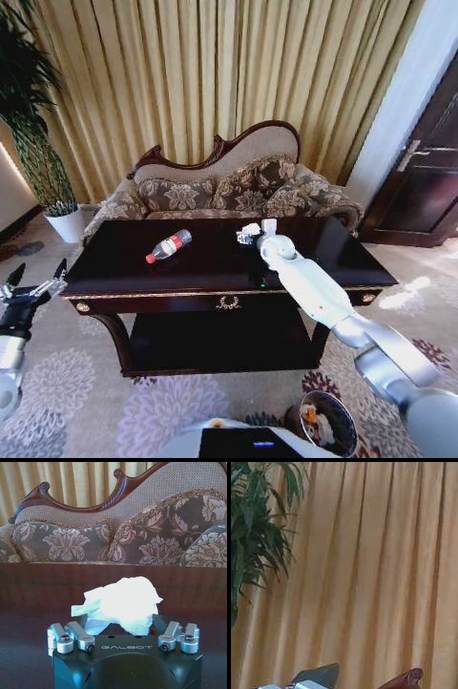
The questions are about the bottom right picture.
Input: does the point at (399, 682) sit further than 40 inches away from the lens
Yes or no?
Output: yes
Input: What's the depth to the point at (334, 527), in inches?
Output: It's roughly 100.9 inches from the lens.
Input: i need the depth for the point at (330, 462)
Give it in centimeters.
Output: Maybe 263.3 centimeters.
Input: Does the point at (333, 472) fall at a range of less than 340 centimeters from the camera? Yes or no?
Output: yes
